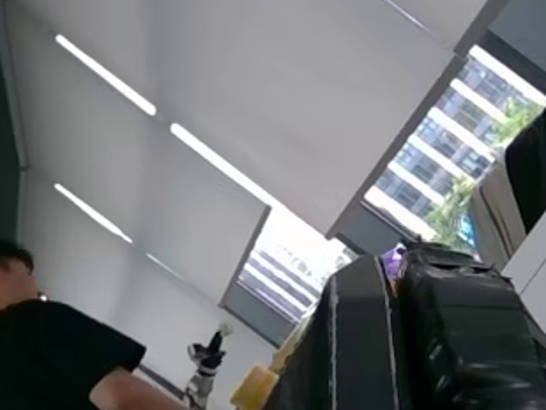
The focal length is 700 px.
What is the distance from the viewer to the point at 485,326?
0.224 ft

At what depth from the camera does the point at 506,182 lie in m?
1.07

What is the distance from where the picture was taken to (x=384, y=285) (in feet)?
0.28

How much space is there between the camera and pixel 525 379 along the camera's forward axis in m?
0.06

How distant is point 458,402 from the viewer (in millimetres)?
61

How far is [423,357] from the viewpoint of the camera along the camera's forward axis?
0.227 feet

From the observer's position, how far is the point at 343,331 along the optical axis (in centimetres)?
7.1

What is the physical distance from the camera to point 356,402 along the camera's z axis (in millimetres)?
61

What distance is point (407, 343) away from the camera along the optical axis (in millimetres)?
75
